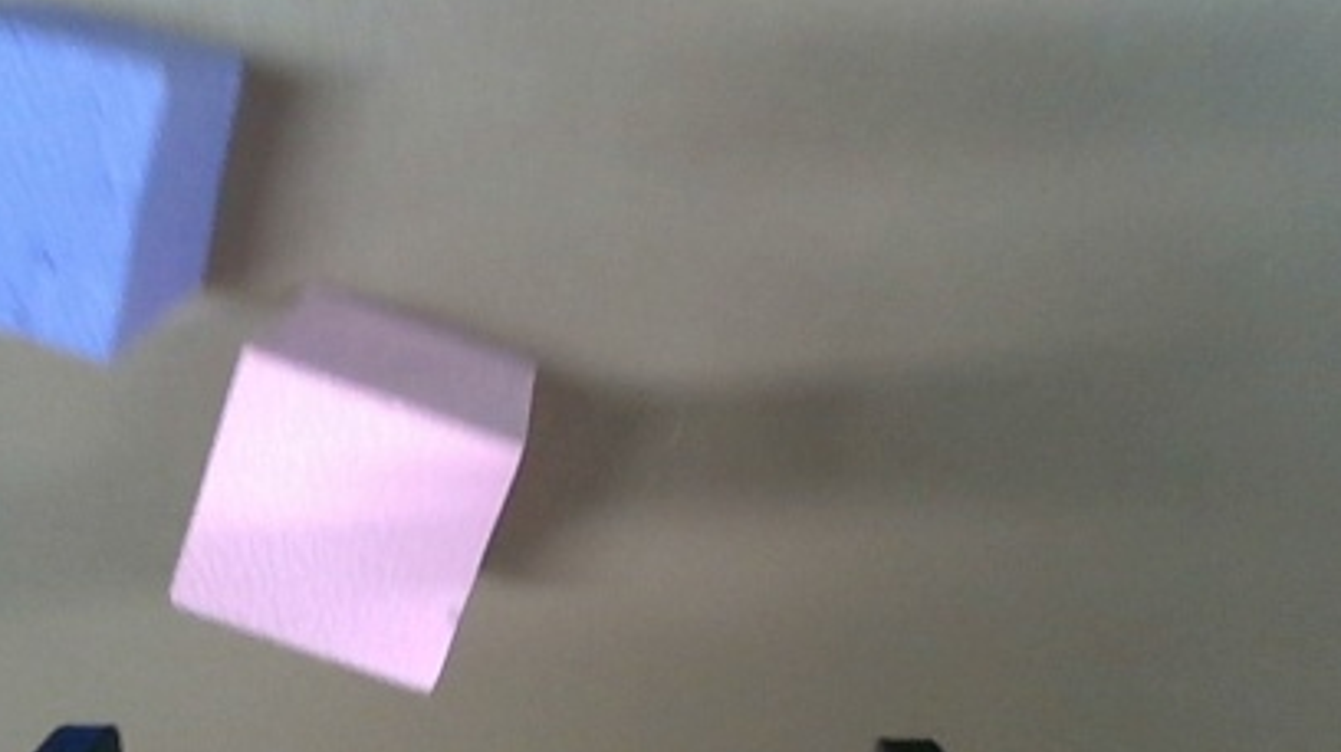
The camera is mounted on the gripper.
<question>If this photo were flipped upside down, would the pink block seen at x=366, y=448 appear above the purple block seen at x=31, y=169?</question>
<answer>yes</answer>
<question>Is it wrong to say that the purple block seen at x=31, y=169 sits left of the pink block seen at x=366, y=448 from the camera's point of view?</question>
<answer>no</answer>
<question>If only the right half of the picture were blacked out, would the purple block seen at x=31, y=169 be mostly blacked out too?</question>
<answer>no</answer>
